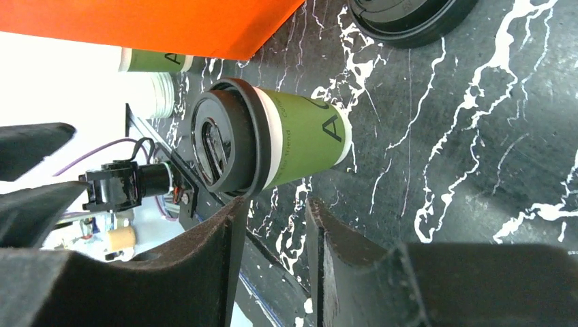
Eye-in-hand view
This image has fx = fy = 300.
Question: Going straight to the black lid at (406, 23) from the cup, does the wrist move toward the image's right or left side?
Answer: Right

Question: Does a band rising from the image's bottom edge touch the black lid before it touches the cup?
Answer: No

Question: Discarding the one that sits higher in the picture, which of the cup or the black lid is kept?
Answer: The cup

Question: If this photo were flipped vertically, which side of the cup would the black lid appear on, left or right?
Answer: Right

